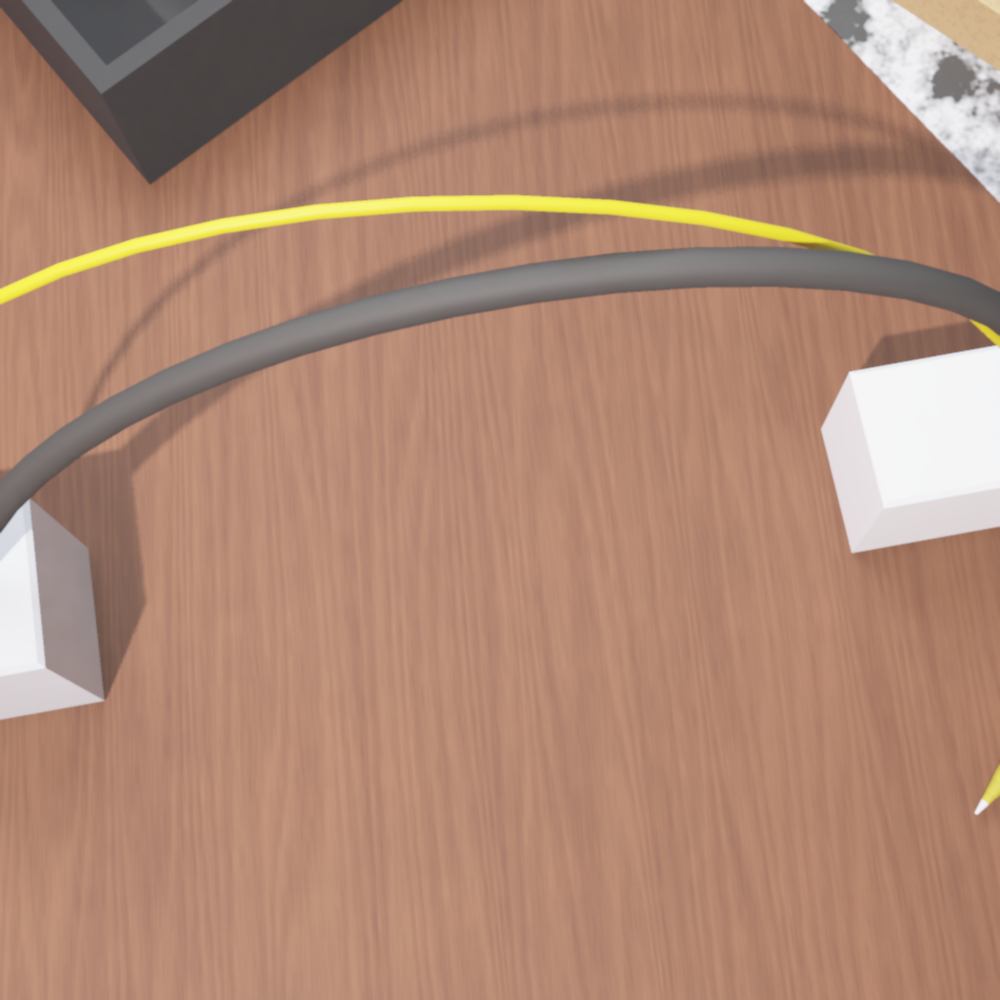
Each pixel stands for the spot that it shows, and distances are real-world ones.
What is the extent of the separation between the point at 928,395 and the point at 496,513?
0.175 meters

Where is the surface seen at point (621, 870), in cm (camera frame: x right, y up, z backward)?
(4.6, -14.0, -59.6)

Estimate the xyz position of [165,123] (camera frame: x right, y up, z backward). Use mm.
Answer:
(-138, 156, -654)

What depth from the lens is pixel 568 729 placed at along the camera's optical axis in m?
0.611

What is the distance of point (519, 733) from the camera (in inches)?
24.07

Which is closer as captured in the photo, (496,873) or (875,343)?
(496,873)

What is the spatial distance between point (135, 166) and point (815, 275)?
0.367m

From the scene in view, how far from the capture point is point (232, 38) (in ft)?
2.095

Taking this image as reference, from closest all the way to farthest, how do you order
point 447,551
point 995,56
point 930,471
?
point 930,471
point 447,551
point 995,56

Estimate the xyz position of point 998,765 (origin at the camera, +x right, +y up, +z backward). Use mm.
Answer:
(188, -100, -596)

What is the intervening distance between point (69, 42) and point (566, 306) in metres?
0.223

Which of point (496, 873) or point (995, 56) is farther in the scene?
point (995, 56)

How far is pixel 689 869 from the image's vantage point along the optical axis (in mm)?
595

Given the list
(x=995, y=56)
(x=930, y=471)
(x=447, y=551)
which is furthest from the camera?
(x=995, y=56)

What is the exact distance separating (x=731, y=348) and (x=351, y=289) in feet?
0.528

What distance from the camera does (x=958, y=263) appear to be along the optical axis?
2.161 feet

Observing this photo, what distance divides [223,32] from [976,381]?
0.323 meters

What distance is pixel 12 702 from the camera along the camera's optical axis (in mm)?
592

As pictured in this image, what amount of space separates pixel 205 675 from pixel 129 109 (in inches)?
8.94

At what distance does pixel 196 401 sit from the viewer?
65.4 cm

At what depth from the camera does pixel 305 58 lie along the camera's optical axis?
2.251 feet

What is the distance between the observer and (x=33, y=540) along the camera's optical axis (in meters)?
0.561
